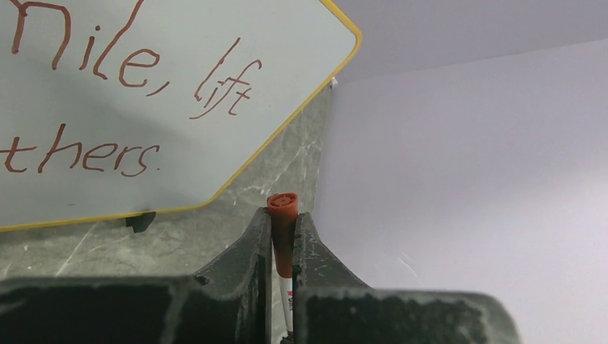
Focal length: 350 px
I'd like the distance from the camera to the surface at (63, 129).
21.6 cm
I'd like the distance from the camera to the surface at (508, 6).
64.1 cm
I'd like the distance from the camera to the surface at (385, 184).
77.2 cm
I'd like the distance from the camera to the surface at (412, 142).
78.0 cm
